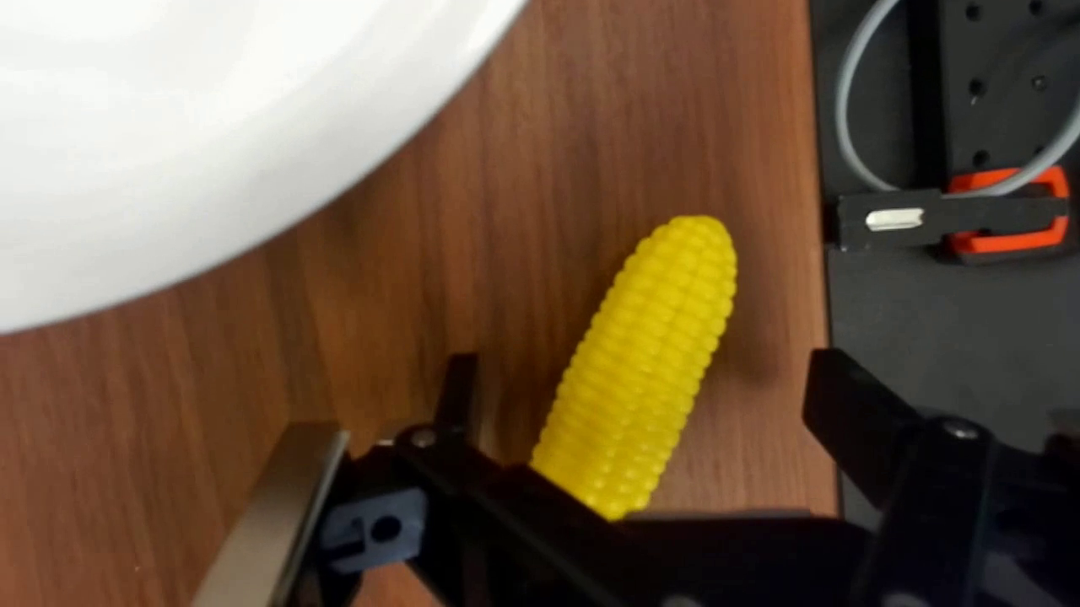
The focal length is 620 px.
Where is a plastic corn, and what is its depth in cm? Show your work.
Position in the image: (635, 372)
Edge pixels: (585, 336), (700, 384)
Apparent size = √((700 - 585)² + (384 - 336)²) = 125 px
Actual size ≈ 3.1 cm
Distance from the camera = focal length · actual size / apparent size = 620 · 3.1 / 125 = 15.4 cm
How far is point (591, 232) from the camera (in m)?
0.165
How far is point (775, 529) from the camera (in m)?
0.091
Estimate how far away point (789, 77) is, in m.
0.170
